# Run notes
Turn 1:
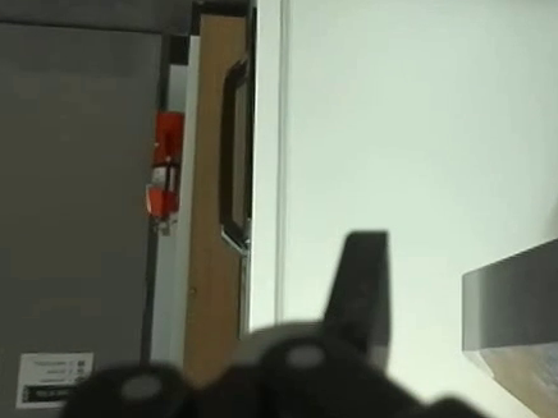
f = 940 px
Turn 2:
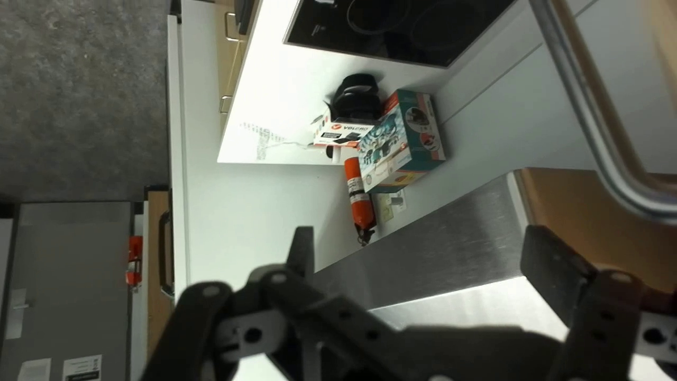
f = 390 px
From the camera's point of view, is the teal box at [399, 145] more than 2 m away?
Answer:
no
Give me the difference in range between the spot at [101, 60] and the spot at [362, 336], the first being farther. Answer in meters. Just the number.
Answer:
2.30
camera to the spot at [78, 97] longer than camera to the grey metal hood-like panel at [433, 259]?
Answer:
yes
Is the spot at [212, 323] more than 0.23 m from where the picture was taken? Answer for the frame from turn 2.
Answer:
no
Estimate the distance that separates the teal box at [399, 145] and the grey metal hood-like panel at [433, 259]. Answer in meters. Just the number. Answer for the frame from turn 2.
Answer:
0.89
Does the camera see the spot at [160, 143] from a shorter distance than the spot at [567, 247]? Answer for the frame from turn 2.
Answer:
no
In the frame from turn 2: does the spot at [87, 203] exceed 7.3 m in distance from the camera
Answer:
no
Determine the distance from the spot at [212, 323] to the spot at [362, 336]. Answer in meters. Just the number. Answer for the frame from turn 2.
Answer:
0.04
